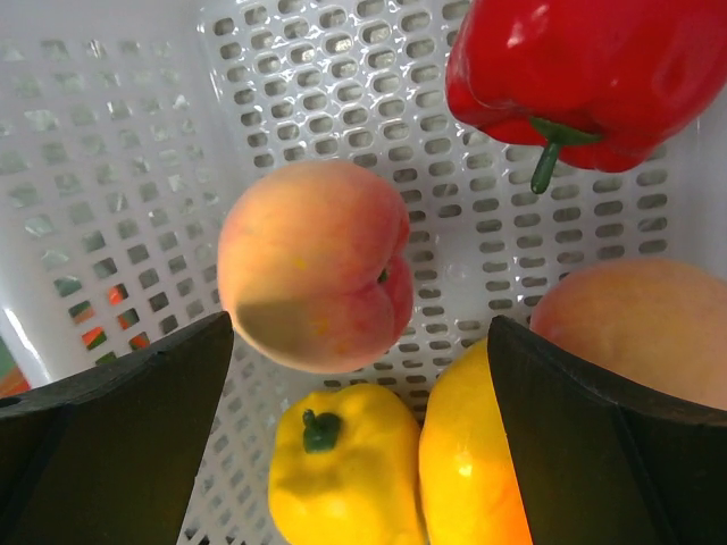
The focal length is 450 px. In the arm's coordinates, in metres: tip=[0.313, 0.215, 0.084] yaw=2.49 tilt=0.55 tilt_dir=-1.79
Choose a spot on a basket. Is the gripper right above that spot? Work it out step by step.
Basket: pixel (144, 110)
Going straight down, the gripper lands at: (356, 325)
Gap right in the picture ≈ -0.092 m
Gap up in the picture ≈ 0.067 m
Picture right, in the arm's axes = (cos(yaw), sin(yaw)) = (cos(2.49), sin(2.49)) = (-0.795, 0.606)
Picture up, in the arm's axes = (-sin(yaw), cos(yaw)) = (-0.606, -0.795)
Move = gap right × picture right + gap up × picture up = -0.092 × (-0.795, 0.606) + 0.067 × (-0.606, -0.795) = (0.033, -0.109) m
Goal = tip + move = (0.313, 0.215) + (0.033, -0.109) = (0.346, 0.106) m
Distance to move = √(0.033² + (-0.109)²) = 0.114 m
Lined up (within 0.02 m)? 0.114 ≥ 0.02, so no
